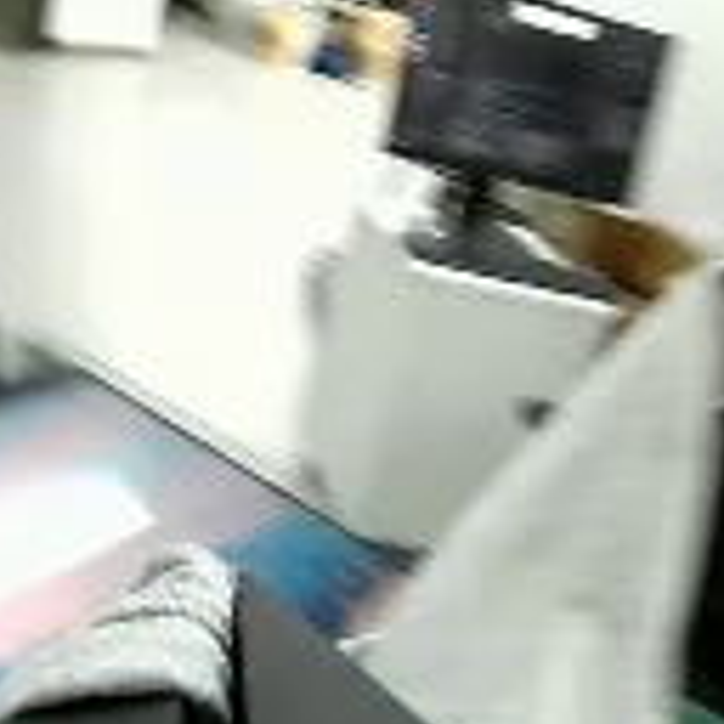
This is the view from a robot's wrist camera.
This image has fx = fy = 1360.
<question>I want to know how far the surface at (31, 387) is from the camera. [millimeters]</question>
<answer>Its depth is about 1462 mm.</answer>
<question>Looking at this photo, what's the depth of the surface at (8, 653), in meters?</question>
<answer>It's roughly 1.052 m from the lens.</answer>
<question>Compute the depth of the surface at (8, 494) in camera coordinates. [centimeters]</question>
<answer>Somewhere near 125.2 cm.</answer>
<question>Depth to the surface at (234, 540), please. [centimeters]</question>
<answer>131.8 cm.</answer>
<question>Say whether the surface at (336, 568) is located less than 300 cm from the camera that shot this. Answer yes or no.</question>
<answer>yes</answer>
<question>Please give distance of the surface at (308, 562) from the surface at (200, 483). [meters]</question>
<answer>0.150 m or so.</answer>
